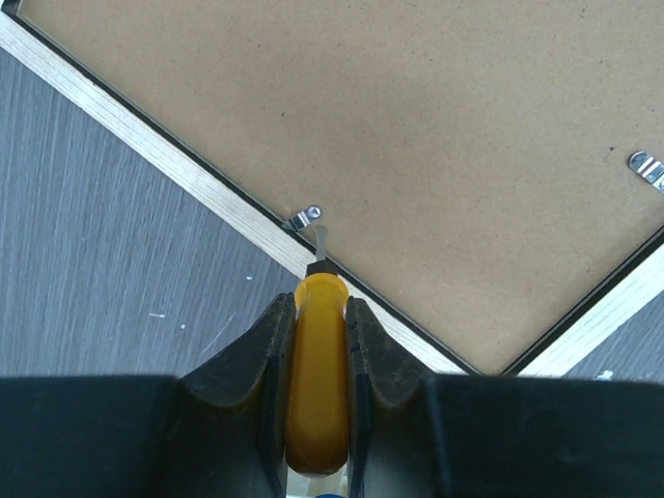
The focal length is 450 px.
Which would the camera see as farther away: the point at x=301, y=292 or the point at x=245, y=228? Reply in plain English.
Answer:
Of the pair the point at x=301, y=292 and the point at x=245, y=228, the one farther out is the point at x=245, y=228.
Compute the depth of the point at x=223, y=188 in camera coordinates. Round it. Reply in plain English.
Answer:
From the viewpoint of this photo, the point at x=223, y=188 is 22cm away.
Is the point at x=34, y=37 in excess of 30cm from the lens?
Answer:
No
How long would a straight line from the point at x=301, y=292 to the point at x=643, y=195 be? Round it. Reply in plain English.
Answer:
The actual distance between the point at x=301, y=292 and the point at x=643, y=195 is close to 15cm.
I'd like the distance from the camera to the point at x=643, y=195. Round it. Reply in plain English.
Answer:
The photo places the point at x=643, y=195 at a depth of 19cm.
